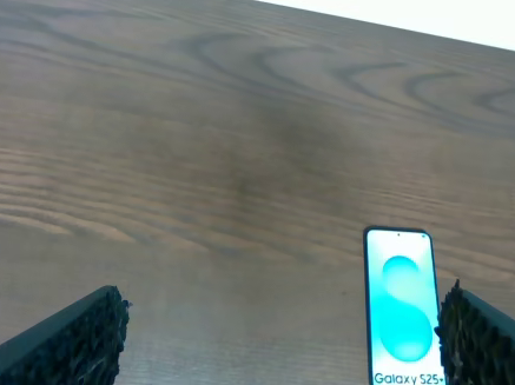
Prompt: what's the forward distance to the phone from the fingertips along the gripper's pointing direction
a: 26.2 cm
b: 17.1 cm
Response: a

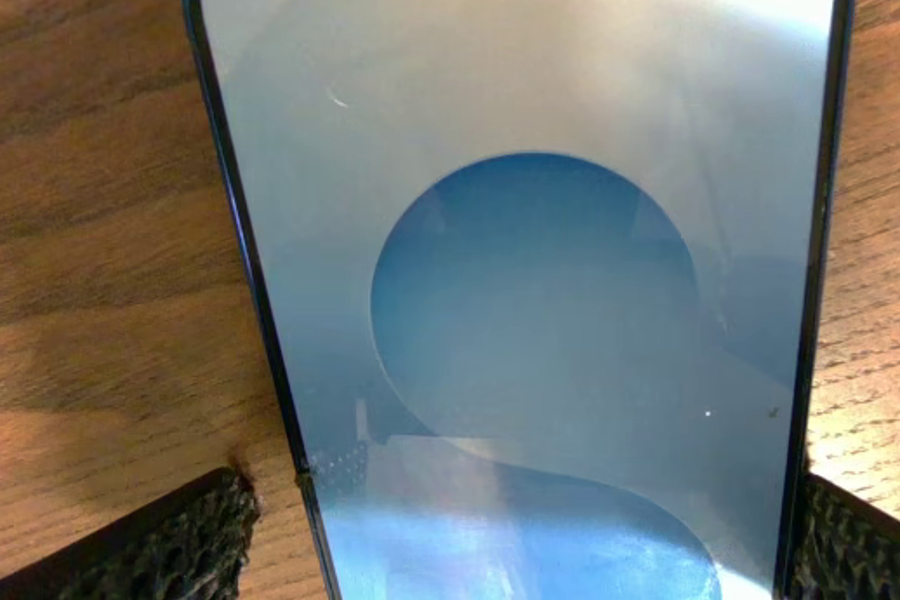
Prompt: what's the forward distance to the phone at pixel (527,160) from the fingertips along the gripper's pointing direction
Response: 0.6 cm

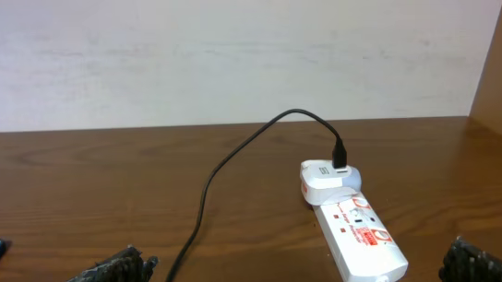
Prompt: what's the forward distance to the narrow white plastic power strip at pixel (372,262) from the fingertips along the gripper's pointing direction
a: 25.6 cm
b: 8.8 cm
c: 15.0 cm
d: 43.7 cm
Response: c

